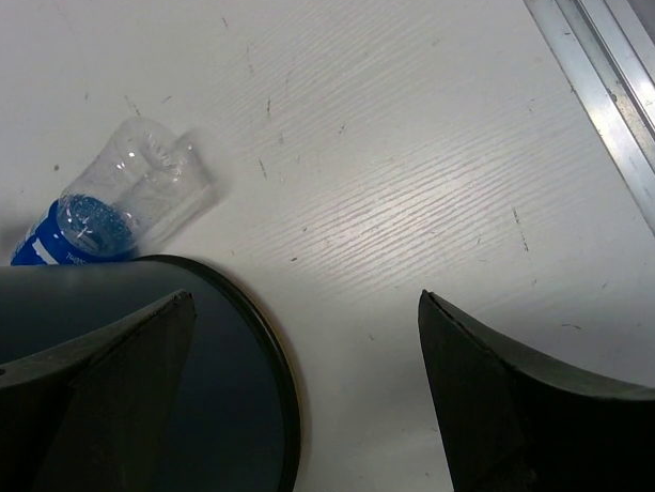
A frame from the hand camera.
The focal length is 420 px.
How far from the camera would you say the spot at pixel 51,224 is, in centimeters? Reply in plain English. Close to 29.9 centimeters.
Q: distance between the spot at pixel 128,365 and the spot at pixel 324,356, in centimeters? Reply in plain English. Looks like 19.7 centimeters.
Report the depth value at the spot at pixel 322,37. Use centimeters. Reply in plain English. Roughly 28.6 centimeters.
